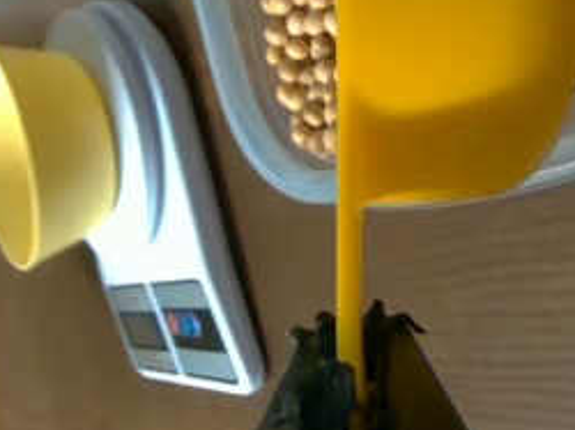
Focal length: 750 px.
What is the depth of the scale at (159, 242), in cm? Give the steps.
Actual size ≈ 21.5 cm
Edge pixels: (90, 3), (199, 388)
Size in pixels = √((199 − 90)² + (388 − 3)²) = 400 px
Depth = focal length × actual size / size in pixels = 750 × 21.5 / 400 = 40.3 cm
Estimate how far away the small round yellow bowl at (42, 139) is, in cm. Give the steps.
Actual size ≈ 10.0 cm
Edge pixels: (24, 49), (61, 248)
Size in pixels = √((61 − 24)² + (248 − 49)²) = 202 px
Depth = focal length × actual size / size in pixels = 750 × 10.0 / 202 = 37.1 cm
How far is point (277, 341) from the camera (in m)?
0.358
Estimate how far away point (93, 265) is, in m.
0.562
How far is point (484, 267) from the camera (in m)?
0.243
